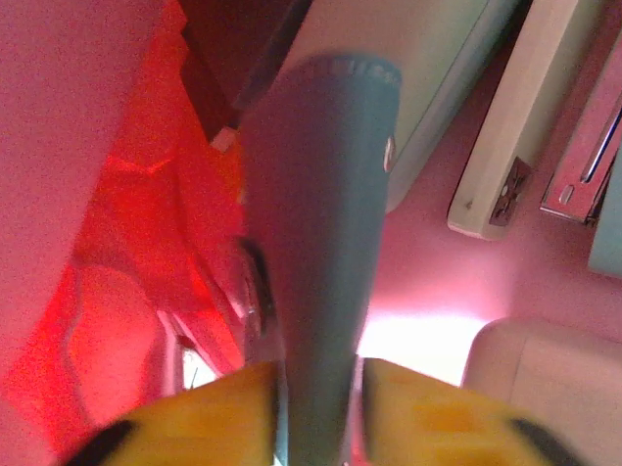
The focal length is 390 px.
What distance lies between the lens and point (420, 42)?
0.128m

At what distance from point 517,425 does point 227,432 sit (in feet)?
0.155

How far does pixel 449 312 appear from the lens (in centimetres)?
18.5

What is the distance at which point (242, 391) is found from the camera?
0.253 feet

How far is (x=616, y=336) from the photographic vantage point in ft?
0.466

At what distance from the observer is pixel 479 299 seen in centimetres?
17.6

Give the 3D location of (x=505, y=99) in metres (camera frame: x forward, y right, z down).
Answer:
(0.120, 0.061, -0.042)

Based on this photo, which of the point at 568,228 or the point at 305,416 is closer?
the point at 305,416

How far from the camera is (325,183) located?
9.2 centimetres

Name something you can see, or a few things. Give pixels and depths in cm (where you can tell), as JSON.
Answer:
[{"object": "metal clip", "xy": [586, 163]}, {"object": "cream block", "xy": [507, 125], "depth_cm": 11.9}]

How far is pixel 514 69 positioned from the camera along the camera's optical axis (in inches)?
4.67

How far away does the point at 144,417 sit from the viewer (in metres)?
0.068

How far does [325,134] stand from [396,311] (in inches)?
5.41

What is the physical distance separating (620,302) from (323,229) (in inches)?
4.94

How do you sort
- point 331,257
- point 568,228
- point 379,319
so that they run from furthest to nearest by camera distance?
point 379,319 > point 568,228 > point 331,257

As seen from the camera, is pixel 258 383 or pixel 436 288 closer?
pixel 258 383

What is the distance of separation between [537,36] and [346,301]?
0.098 meters

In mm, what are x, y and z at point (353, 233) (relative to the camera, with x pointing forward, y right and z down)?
(92, 10, 0)
